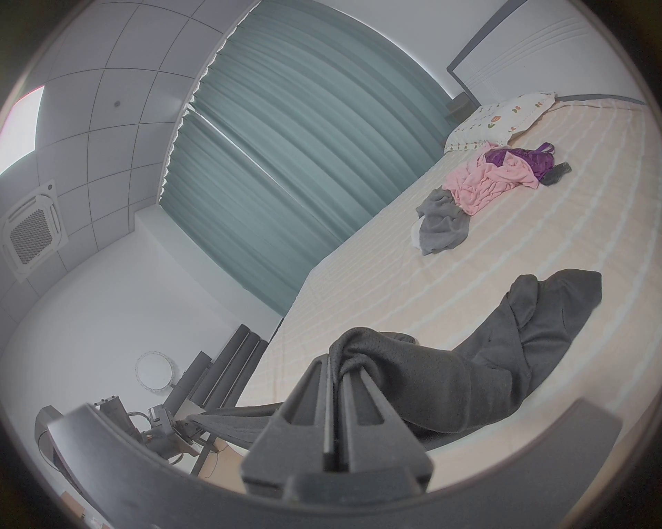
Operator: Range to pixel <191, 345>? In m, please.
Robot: 1.86 m.
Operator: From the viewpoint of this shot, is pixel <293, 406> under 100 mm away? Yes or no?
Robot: Yes.
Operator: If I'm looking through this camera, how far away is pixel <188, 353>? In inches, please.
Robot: 70 in.
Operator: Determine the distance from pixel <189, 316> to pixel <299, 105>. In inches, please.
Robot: 111 in.
